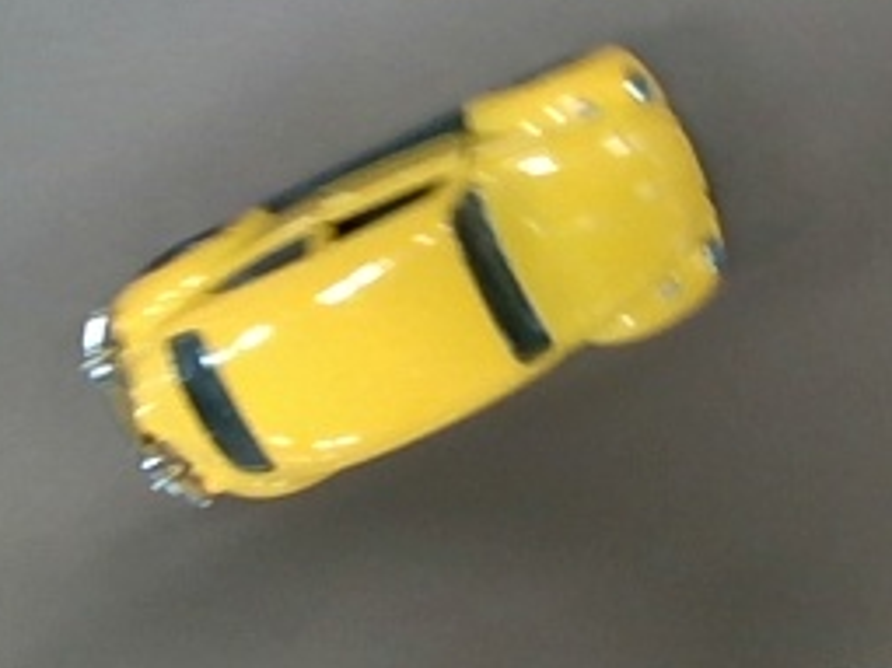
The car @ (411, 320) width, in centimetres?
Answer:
4.7 centimetres.
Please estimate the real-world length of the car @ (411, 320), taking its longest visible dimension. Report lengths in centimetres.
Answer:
10.5 centimetres.
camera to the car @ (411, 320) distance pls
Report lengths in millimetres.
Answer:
214 millimetres.
